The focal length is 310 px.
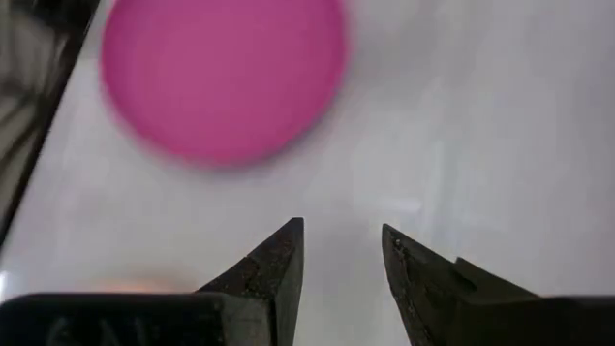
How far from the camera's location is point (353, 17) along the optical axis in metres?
0.267

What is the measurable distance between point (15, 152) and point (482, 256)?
1.296ft

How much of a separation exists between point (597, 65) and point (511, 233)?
0.472 ft

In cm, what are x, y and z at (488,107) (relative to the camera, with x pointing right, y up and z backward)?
(13.7, 5.0, -23.6)

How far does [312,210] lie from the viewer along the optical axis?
237 mm

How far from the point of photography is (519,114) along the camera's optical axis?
0.232 meters

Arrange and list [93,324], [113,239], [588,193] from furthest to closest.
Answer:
[113,239]
[588,193]
[93,324]

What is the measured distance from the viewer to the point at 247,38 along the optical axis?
0.270 meters

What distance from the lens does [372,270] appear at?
0.222 meters

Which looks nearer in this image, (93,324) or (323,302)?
(93,324)

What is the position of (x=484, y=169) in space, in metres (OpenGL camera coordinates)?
(0.129, 0.003, -0.227)

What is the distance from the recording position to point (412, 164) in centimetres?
23.5

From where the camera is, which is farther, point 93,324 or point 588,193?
point 588,193

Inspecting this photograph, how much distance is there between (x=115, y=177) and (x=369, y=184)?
0.210 metres

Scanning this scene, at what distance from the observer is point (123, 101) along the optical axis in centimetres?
25.3

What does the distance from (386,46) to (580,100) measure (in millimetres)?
148

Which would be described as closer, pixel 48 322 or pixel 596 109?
pixel 48 322

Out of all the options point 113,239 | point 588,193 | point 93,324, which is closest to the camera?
point 93,324

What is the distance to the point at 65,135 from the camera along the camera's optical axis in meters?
0.278

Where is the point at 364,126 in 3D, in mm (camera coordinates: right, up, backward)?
(45, 36, -245)

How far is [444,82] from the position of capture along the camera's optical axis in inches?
9.63

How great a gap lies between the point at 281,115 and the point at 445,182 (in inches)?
5.27

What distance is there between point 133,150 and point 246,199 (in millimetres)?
111
